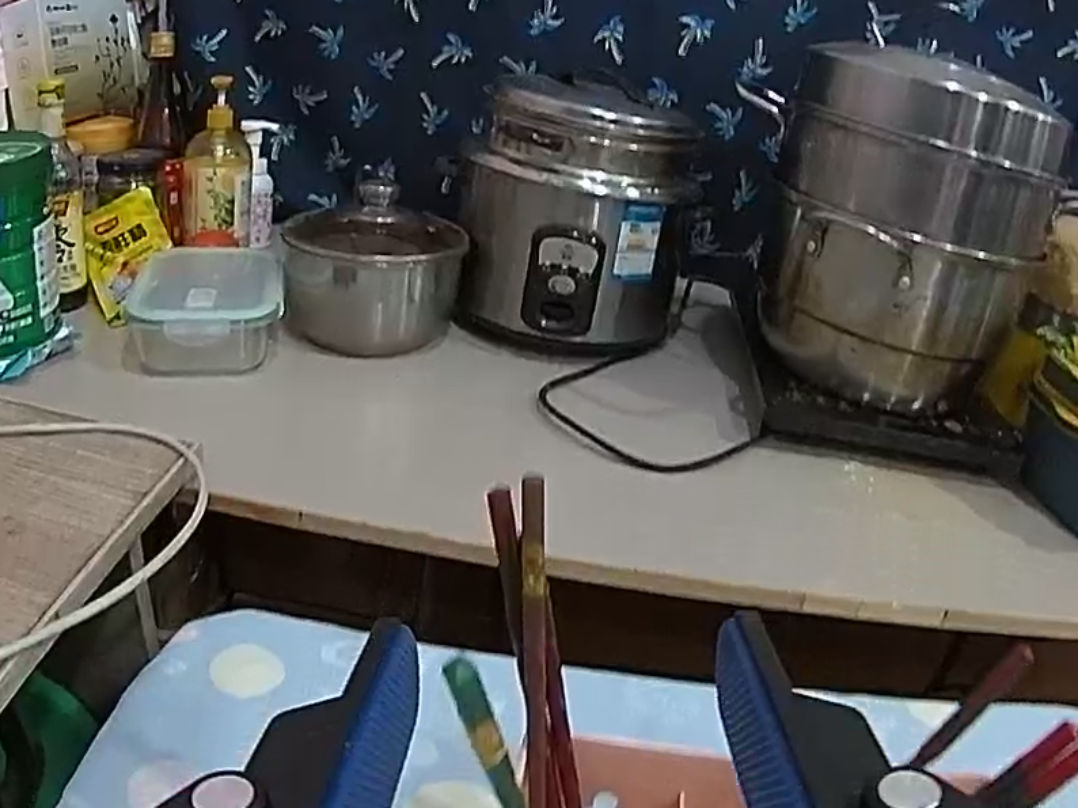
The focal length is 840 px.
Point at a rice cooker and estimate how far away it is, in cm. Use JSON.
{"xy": [580, 186], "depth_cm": 76.4}
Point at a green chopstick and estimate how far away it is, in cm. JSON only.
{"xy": [475, 713], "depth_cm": 19.1}
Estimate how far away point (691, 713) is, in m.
0.49
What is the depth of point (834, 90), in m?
0.68
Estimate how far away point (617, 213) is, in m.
0.78
